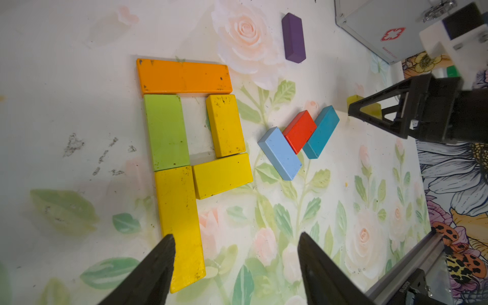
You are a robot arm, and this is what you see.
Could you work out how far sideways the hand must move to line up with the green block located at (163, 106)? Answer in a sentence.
To line the gripper up with the green block located at (163, 106), it needs to move 6 cm left.
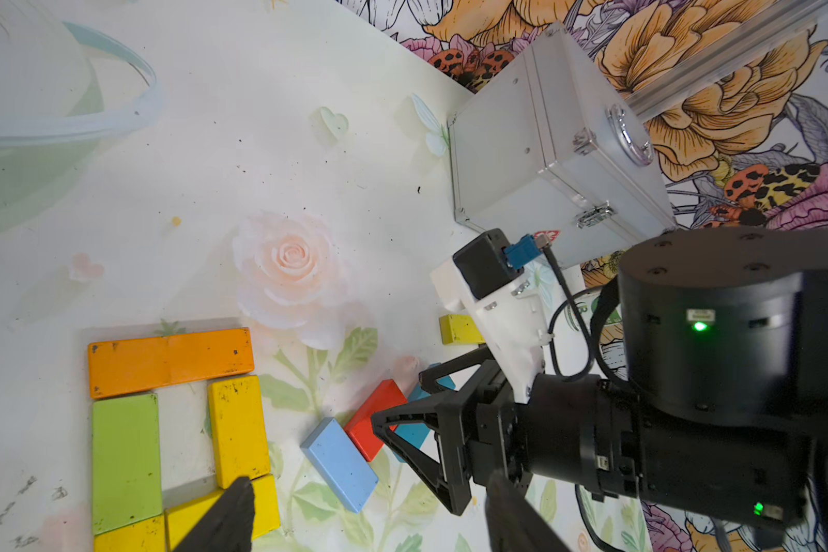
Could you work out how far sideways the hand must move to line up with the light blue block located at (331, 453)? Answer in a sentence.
To line the gripper up with the light blue block located at (331, 453), it needs to move 3 cm left.
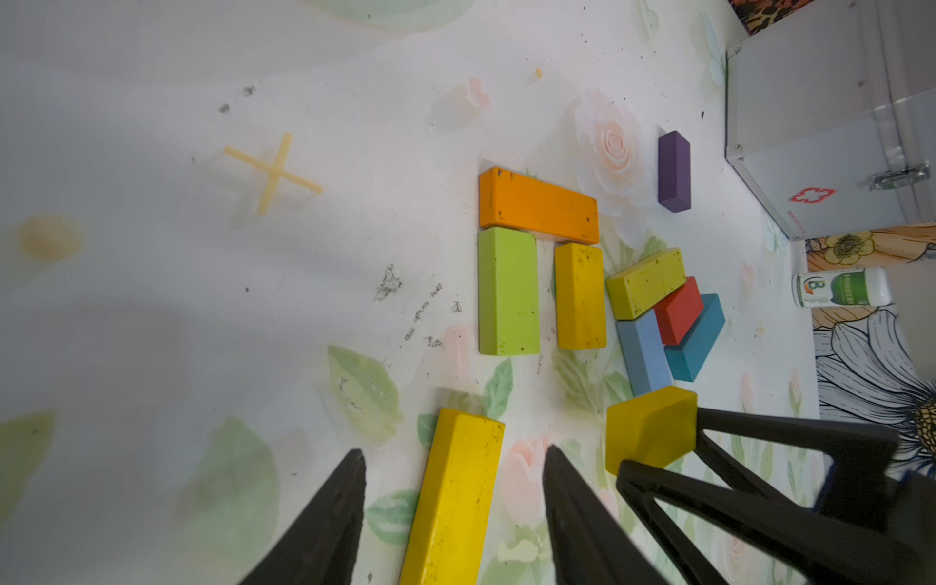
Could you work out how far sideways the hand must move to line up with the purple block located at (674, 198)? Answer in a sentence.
To line the gripper up with the purple block located at (674, 198), it needs to move 18 cm right.
